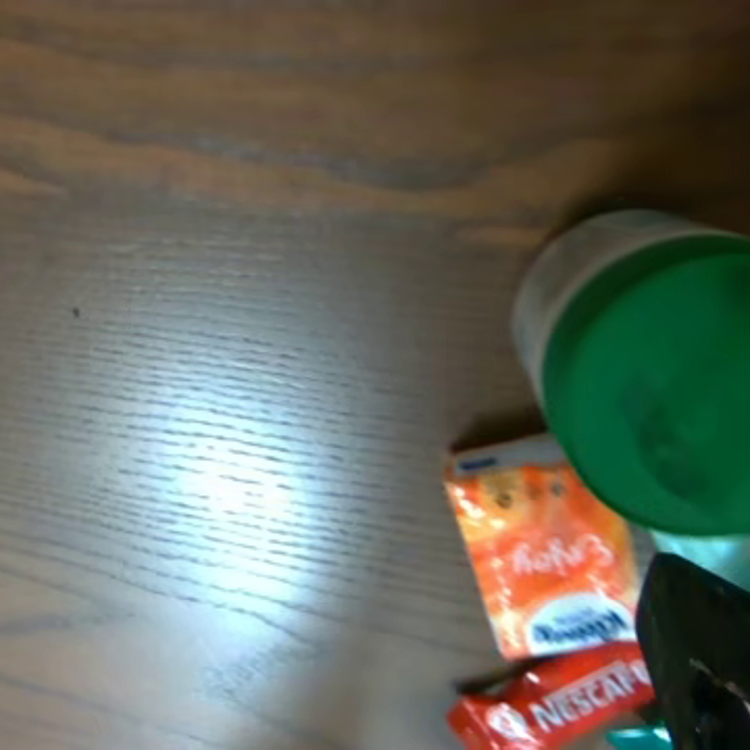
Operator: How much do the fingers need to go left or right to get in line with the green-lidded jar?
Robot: I'd say 0.089 m right.
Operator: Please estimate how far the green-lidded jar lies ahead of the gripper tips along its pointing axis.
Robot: Estimated 0.058 m.
